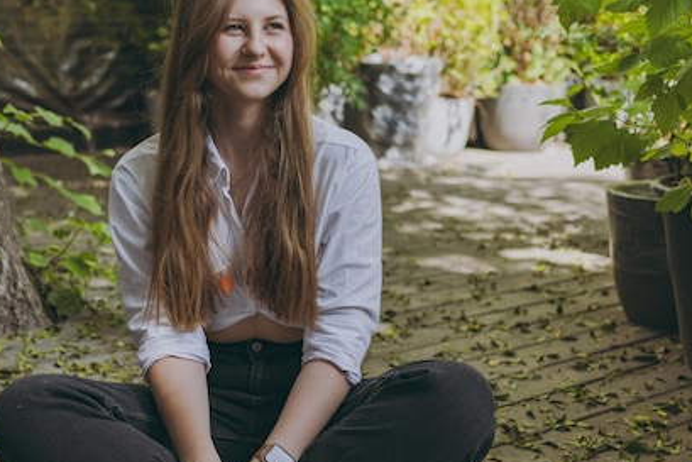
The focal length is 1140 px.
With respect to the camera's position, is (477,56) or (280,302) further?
(477,56)

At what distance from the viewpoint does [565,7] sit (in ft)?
6.63

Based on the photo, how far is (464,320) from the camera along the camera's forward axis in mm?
3672

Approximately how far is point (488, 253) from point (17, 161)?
3407mm

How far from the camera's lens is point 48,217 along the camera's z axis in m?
5.31

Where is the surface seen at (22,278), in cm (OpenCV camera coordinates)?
(-100, 15, 350)

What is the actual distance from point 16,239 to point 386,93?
3762 millimetres

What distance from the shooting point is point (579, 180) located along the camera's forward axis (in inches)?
253

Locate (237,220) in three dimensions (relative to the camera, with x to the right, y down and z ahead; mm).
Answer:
(-213, -20, 2224)

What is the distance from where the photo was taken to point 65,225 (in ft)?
16.3

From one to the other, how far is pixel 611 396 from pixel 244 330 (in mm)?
1158

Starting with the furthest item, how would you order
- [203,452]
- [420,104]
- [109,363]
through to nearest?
[420,104] → [109,363] → [203,452]

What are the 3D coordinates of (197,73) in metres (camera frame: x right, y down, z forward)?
(-0.29, -0.30, 2.19)

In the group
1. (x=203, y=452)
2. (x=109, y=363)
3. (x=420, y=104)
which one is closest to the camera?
(x=203, y=452)

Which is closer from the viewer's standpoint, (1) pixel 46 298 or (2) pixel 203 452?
(2) pixel 203 452

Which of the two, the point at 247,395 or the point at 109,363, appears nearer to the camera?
the point at 247,395

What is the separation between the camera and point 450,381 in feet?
6.55

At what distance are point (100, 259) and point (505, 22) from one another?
3.95 metres

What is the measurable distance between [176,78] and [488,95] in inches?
213

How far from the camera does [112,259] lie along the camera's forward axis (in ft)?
15.2

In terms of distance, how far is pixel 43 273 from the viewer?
3.74m

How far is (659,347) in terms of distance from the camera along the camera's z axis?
3334 mm

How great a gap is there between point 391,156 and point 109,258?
2771 mm
